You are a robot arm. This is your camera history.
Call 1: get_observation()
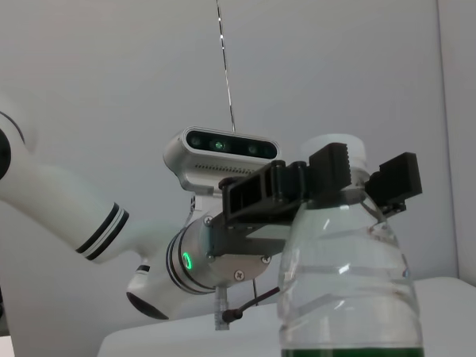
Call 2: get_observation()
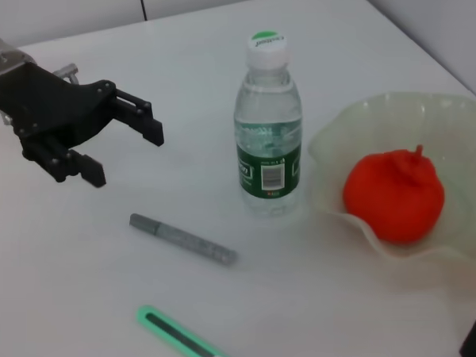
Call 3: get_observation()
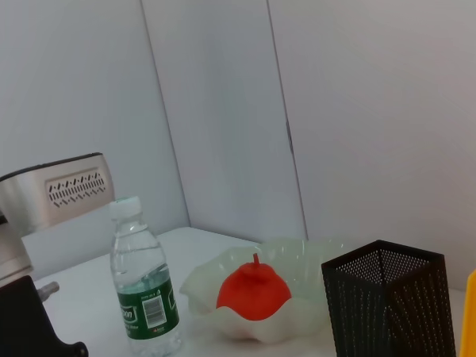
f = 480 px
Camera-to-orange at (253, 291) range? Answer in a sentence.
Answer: In camera coordinates, the orange at (253, 291) has a depth of 0.532 m.
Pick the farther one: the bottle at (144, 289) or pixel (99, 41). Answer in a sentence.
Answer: Comparing how far the bottle at (144, 289) and pixel (99, 41) are from the camera, the farther is pixel (99, 41).
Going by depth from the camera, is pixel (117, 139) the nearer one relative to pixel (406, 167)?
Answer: No
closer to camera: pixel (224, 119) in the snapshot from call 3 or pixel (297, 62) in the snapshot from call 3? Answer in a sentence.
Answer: When pixel (224, 119) in the snapshot from call 3 and pixel (297, 62) in the snapshot from call 3 are compared by distance to the camera, the closer is pixel (297, 62) in the snapshot from call 3.
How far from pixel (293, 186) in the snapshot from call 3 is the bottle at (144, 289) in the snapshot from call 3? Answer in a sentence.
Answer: The bottle at (144, 289) in the snapshot from call 3 and pixel (293, 186) in the snapshot from call 3 are 0.317 m apart.
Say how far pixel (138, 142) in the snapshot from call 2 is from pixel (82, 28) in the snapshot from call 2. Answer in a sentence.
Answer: From pixel (138, 142) in the snapshot from call 2 to pixel (82, 28) in the snapshot from call 2 it is 0.324 m.
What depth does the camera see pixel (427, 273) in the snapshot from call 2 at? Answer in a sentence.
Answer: Seen from the camera, pixel (427, 273) in the snapshot from call 2 lies at a depth of 0.421 m.
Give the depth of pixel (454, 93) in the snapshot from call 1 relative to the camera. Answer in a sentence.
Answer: Seen from the camera, pixel (454, 93) in the snapshot from call 1 lies at a depth of 0.818 m.
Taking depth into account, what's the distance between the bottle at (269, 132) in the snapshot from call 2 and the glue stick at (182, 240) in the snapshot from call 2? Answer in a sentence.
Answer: The real-world distance between the bottle at (269, 132) in the snapshot from call 2 and the glue stick at (182, 240) in the snapshot from call 2 is approximately 0.132 m.
